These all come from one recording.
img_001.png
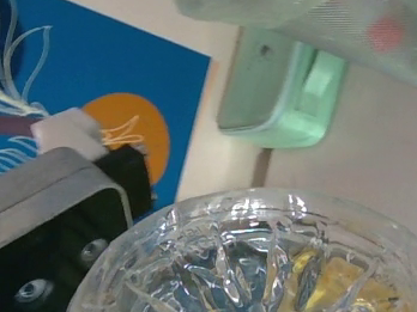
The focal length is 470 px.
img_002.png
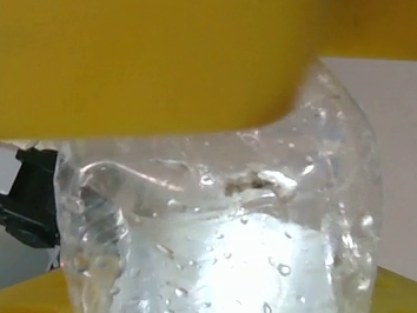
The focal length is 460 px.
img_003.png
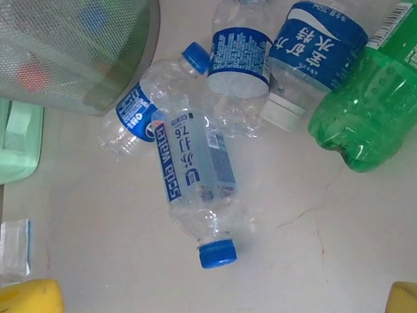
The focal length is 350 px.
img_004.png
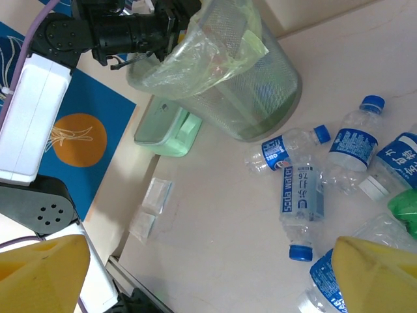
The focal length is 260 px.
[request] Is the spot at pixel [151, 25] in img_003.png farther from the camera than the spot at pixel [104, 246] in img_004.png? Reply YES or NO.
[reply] NO
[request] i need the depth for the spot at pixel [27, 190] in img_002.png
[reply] 44.0 cm
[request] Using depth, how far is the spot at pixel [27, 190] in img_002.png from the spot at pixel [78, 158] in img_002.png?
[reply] 40.2 cm
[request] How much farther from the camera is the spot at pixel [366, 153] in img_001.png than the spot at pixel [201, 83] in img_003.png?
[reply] 20.6 cm
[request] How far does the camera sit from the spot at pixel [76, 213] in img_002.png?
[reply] 6.8 cm
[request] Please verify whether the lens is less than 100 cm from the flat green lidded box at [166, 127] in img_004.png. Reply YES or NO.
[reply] YES
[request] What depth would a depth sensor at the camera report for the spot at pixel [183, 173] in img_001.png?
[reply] 81.3 cm
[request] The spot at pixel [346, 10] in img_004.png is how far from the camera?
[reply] 56.6 cm
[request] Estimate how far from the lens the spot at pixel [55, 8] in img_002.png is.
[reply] 3.3 cm
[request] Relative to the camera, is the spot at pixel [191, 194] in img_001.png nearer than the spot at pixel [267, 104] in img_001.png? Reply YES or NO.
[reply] NO
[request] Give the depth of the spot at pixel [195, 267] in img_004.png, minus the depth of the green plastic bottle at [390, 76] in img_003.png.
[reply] 34.1 cm
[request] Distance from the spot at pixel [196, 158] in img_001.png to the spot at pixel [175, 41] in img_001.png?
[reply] 20.0 cm
